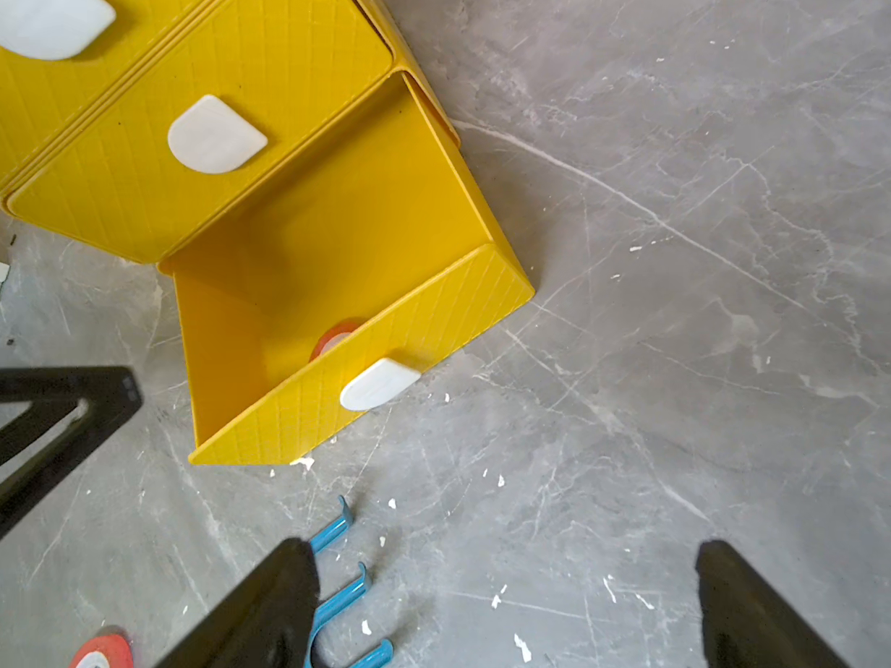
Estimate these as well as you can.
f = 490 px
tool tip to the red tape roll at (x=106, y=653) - 14 inches
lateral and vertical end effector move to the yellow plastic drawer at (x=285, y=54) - left by 4 inches; up by 3 inches
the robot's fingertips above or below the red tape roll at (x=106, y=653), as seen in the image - above
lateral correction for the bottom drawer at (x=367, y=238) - left
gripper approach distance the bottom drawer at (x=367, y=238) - 10 inches
